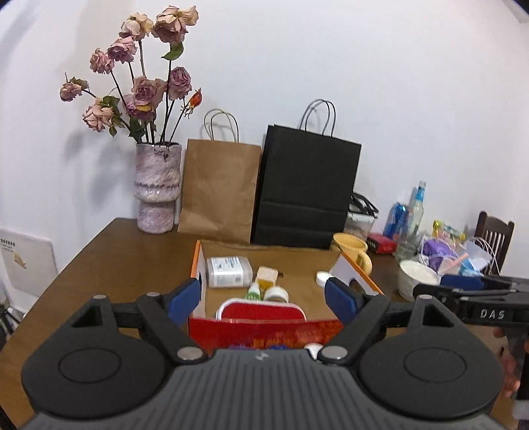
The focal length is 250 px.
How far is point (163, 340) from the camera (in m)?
0.064
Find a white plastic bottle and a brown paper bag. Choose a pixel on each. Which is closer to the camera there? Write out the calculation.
White plastic bottle: pixel (228, 271), depth ≈ 45.4 cm
Brown paper bag: pixel (219, 192), depth ≈ 66.2 cm
Comparison: 45.4 < 66.2
Answer: white plastic bottle
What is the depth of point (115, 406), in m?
0.034
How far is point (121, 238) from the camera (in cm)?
57.0
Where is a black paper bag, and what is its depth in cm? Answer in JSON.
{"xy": [305, 192], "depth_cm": 64.8}
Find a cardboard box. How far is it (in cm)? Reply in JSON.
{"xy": [264, 330], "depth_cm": 30.7}
